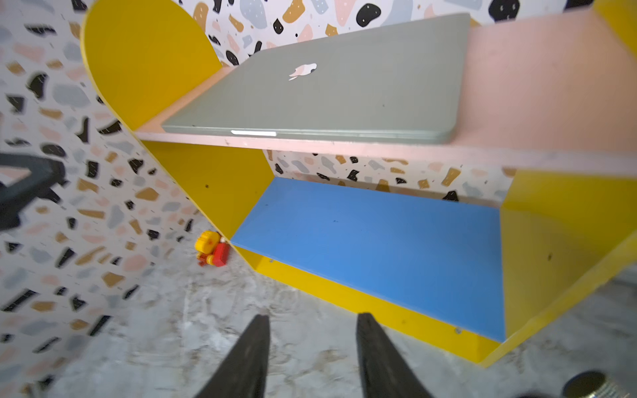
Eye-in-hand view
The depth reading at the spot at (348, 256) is 0.402 m.
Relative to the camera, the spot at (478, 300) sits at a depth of 0.307 m.
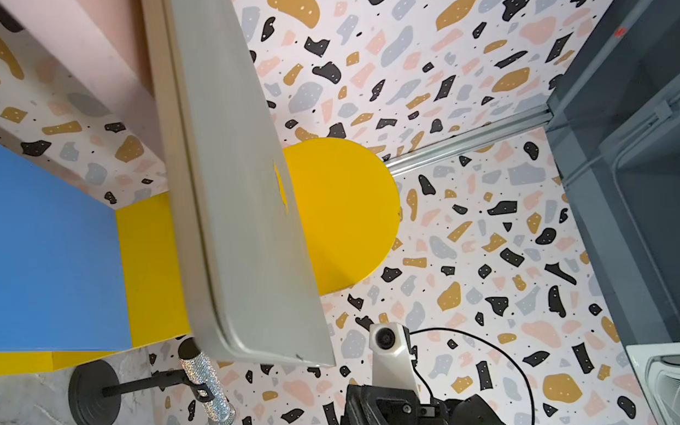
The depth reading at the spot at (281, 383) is 0.741 m.
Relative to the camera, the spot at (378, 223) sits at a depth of 0.477 m.
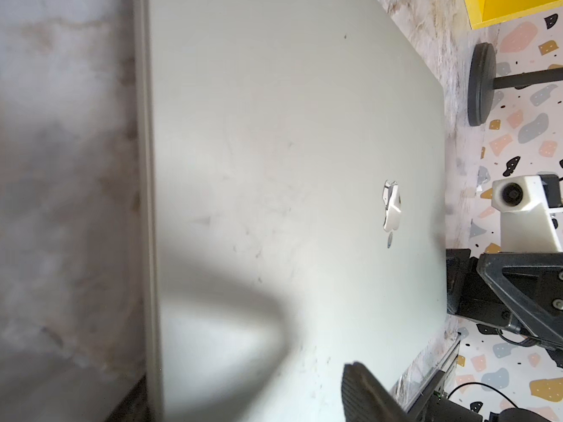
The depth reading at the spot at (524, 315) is 0.232 m.
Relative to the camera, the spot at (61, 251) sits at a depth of 0.065 m.
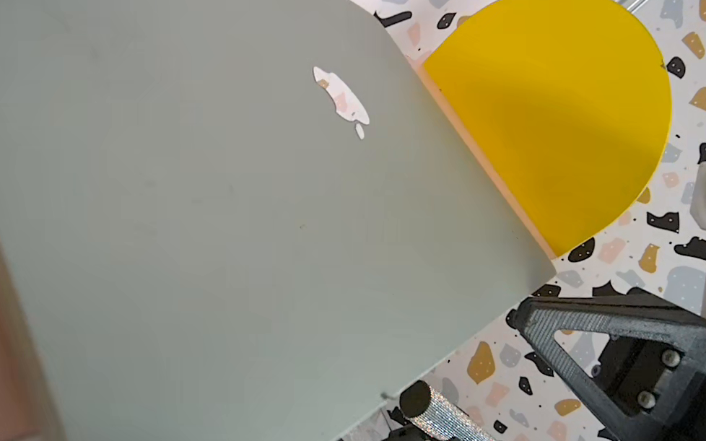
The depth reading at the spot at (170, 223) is 0.096 m.
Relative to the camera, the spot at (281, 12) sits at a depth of 0.214 m.
